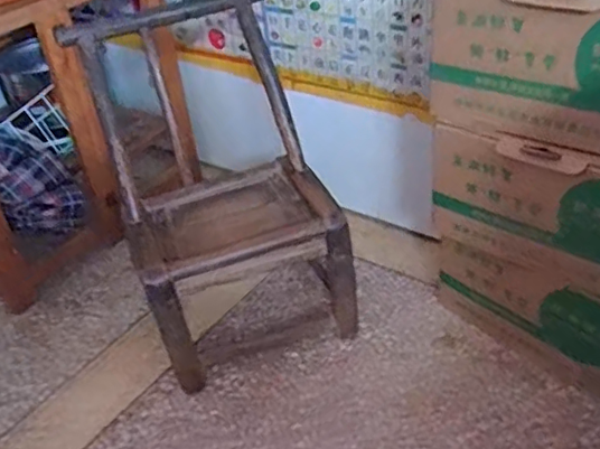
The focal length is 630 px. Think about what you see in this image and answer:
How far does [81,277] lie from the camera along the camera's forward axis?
153.9 cm

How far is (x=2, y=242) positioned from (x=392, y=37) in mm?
992

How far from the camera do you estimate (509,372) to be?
1.210 meters

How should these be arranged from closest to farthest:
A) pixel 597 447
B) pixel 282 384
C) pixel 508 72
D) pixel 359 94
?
pixel 508 72 < pixel 597 447 < pixel 282 384 < pixel 359 94

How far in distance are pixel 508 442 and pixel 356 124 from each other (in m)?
0.794

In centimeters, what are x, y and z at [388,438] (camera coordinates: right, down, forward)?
(15.6, 37.3, 111.8)

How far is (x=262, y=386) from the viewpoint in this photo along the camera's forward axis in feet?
4.013

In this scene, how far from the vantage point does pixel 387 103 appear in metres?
1.424

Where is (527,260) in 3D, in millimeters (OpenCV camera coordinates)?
(402, 63, 1120)

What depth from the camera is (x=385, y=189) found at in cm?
161.0

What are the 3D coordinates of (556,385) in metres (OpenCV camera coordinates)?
(0.472, 0.295, 1.173)

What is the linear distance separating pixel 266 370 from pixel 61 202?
59.0cm

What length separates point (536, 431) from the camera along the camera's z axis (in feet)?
3.612

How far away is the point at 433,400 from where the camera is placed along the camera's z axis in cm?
116.9

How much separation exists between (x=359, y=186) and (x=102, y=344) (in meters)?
0.735

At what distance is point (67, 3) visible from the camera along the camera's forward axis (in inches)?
52.16

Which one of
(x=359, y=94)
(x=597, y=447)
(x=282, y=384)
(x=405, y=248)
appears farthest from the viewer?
(x=405, y=248)

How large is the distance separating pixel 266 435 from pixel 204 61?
0.973 metres

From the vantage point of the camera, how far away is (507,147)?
39.18 inches

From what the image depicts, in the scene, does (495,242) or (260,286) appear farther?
(260,286)

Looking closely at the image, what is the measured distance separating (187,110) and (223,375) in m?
0.784

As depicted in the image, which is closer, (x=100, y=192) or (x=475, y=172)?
(x=475, y=172)

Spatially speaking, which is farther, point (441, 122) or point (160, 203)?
point (160, 203)
